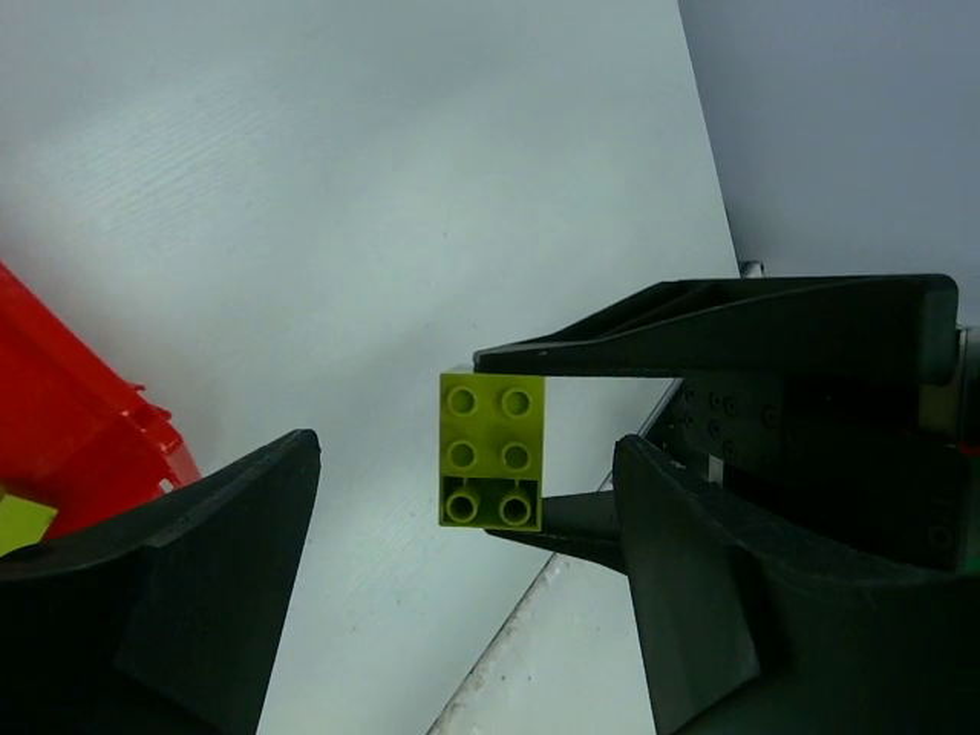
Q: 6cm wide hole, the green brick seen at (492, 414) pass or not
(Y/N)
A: Y
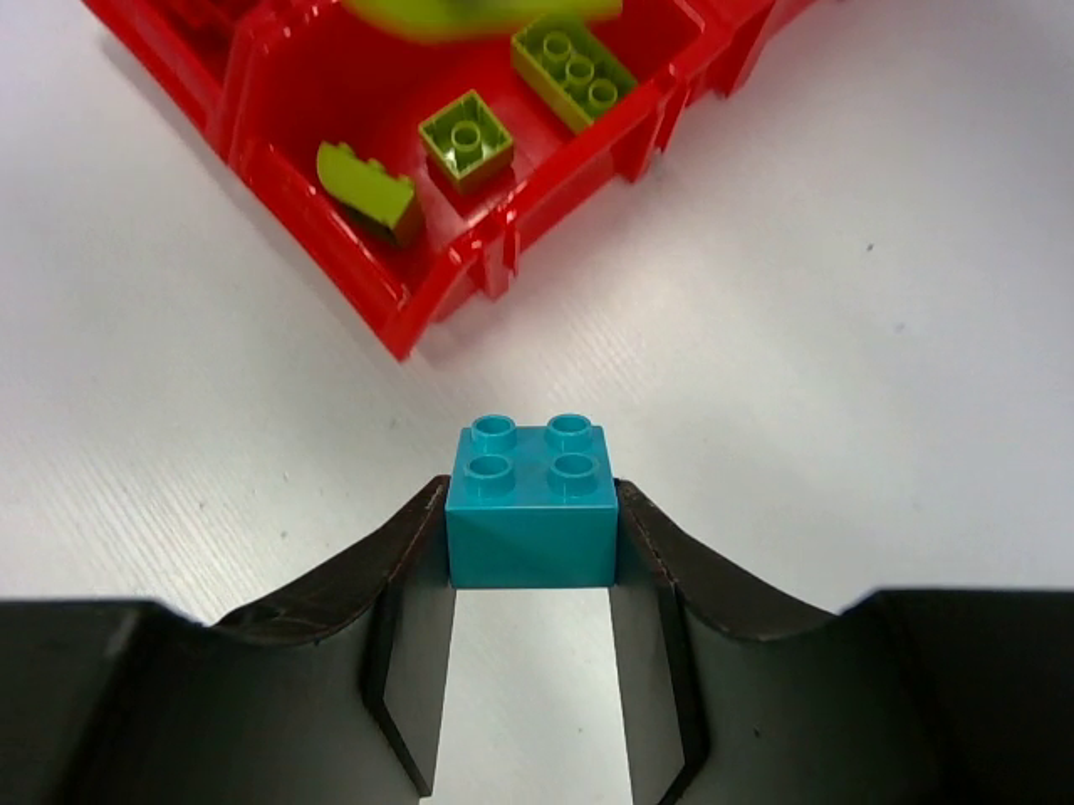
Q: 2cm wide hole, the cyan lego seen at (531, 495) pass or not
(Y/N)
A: N
